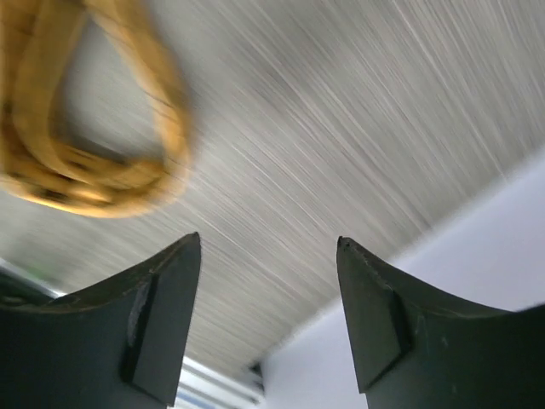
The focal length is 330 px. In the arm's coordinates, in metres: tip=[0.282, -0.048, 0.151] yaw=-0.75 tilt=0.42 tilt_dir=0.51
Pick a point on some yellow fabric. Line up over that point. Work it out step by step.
Yellow fabric: at (48, 172)
Where the gripper would land: (247, 147)
Offset right in the image ≈ -0.144 m
Offset up in the image ≈ -0.004 m
Image right, in the arm's axes = (cos(yaw), sin(yaw)) = (cos(-0.75), sin(-0.75)) = (0.732, -0.682)
Image up, in the arm's axes = (-sin(yaw), cos(yaw)) = (0.682, 0.732)
Move = offset right × image right + offset up × image up = -0.144 × (0.732, -0.682) + (-0.004) × (0.682, 0.732) = (-0.108, 0.095) m
Target = tip + move = (0.282, -0.048) + (-0.108, 0.095) = (0.174, 0.047) m
Length of the move = √((-0.108)² + 0.095²) = 0.144 m
Already lined up (within 0.02 m)? 0.144 ≥ 0.02, so no
